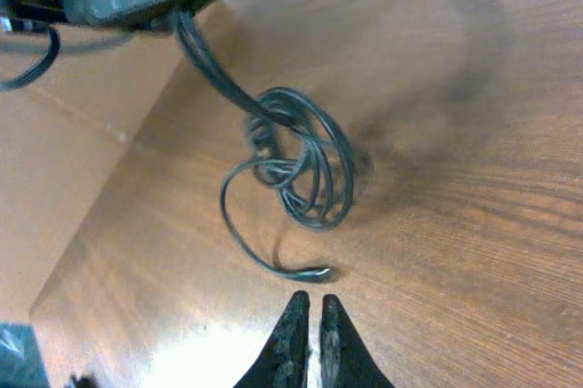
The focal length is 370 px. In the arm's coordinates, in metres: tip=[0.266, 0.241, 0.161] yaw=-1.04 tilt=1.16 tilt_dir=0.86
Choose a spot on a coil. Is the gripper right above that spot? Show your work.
Coil: at (304, 171)
Where the gripper would land: (502, 385)
Offset right in the image ≈ -0.139 m
Offset up in the image ≈ 0.207 m
Image right, in the arm's axes = (cos(yaw), sin(yaw)) = (cos(-1.04), sin(-1.04)) = (0.506, -0.862)
Image up, in the arm's axes = (-sin(yaw), cos(yaw)) = (0.862, 0.506)
Move = offset right × image right + offset up × image up = -0.139 × (0.506, -0.862) + 0.207 × (0.862, 0.506) = (0.108, 0.225) m
Target = tip + move = (0.266, 0.241) + (0.108, 0.225) = (0.374, 0.466) m
Length of the move = √(0.108² + 0.225²) = 0.250 m
Lined up (within 0.02 m)? 0.250 ≥ 0.02, so no
